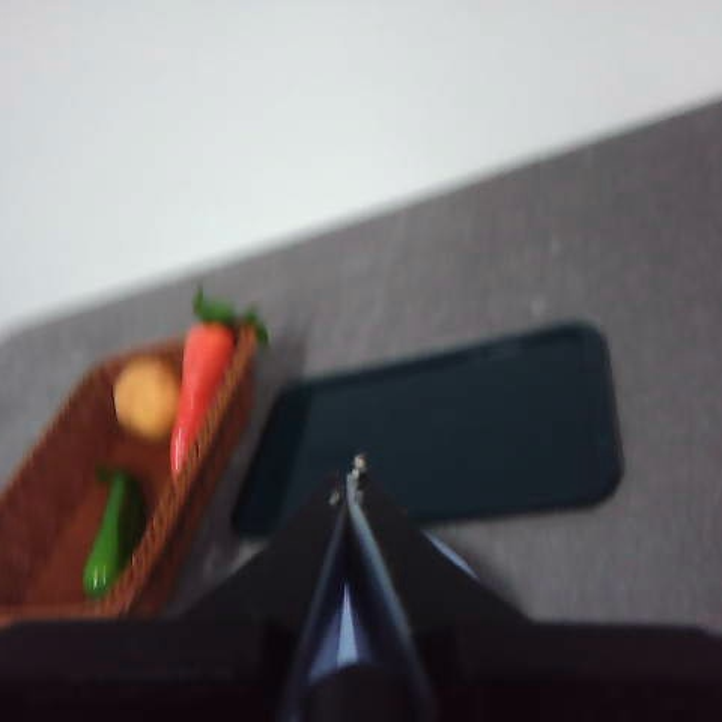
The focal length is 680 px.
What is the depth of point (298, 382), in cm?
59.0
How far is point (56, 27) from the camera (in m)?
0.722
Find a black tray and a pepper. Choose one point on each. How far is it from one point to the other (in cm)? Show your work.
Black tray: pixel (456, 429), depth ~ 46.3 cm
Pepper: pixel (113, 533), depth ~ 48.0 cm
Gap in the image plane ~ 25.1 cm
Depth gap = 48.0 - 46.3 = 1.7 cm
Distance = sqrt(gap in the image plane**2 + depth gap**2) = sqrt(25.1**2 + 1.7**2) = 25.2 cm
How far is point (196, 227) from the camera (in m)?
0.856
